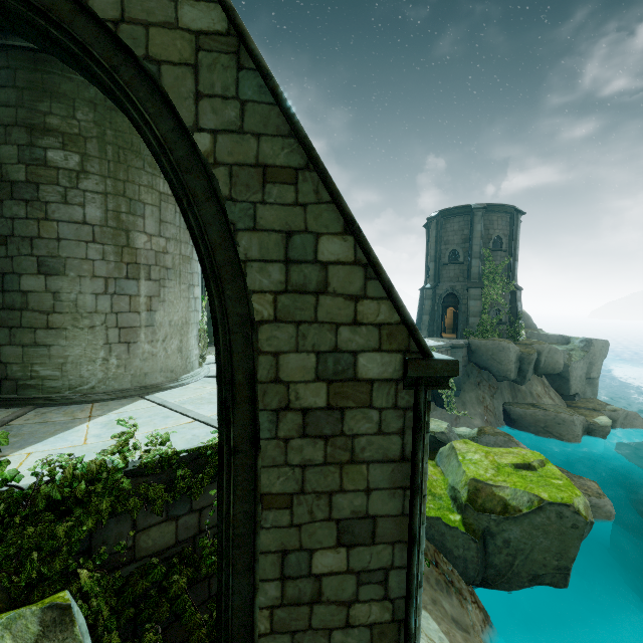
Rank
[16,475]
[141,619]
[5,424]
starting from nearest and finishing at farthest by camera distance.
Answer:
1. [16,475]
2. [141,619]
3. [5,424]

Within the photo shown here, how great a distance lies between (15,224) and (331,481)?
8.33m

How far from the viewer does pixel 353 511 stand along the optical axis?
343 cm

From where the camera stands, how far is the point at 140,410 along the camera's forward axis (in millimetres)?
6820

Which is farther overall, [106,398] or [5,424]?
[106,398]

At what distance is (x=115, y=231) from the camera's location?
7.54 metres

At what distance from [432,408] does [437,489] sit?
40.4 ft

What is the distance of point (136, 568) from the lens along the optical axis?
421cm

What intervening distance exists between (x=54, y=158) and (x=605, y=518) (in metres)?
19.4

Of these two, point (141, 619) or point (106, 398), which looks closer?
point (141, 619)

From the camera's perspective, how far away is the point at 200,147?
9.96ft

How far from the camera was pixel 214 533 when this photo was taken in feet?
16.1

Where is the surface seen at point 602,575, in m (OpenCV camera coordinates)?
(9.00, 8.13, 10.30)

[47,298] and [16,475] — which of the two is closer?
[16,475]

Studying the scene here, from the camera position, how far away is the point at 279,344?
323 cm

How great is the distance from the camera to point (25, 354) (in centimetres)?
698

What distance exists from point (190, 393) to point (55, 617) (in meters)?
5.55

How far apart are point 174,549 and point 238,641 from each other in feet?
5.36

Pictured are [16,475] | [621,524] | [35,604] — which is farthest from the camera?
[621,524]

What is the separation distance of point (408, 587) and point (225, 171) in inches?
186

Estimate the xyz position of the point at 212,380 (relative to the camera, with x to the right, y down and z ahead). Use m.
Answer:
(-3.26, 1.76, 9.60)

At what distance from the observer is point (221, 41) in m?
3.01

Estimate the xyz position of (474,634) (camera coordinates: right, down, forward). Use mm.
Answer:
(3377, 6898, 7086)
